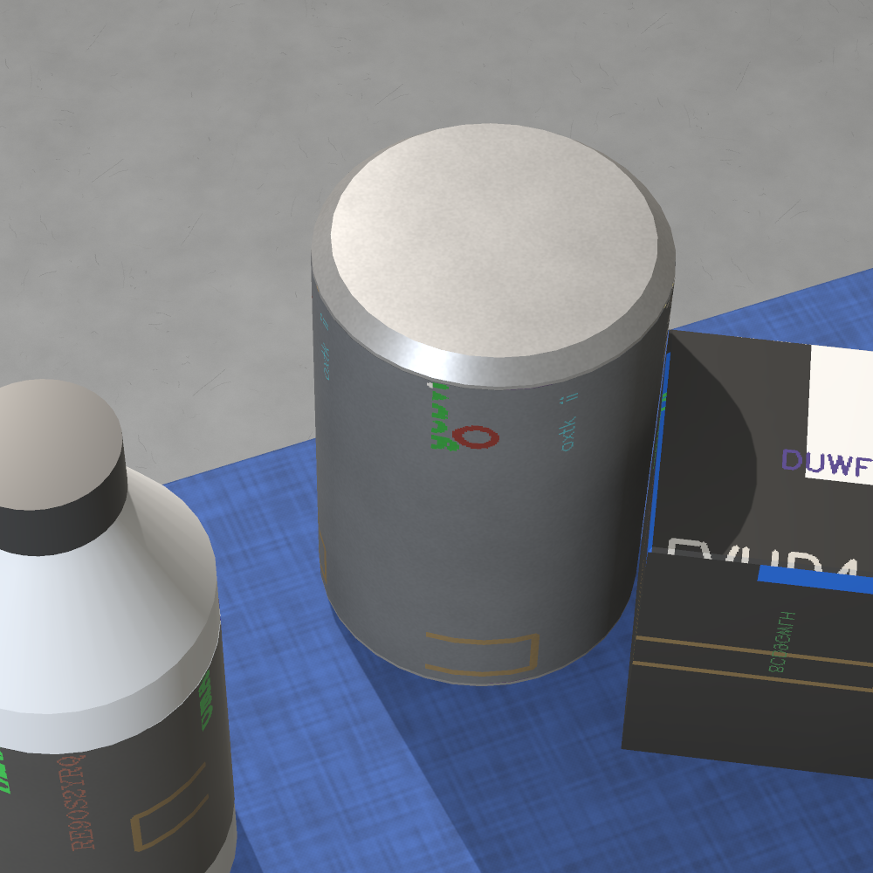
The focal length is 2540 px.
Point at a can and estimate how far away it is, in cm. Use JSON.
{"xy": [486, 397], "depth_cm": 49.4}
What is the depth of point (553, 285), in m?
0.503
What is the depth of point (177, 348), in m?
1.812
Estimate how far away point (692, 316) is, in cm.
184.2
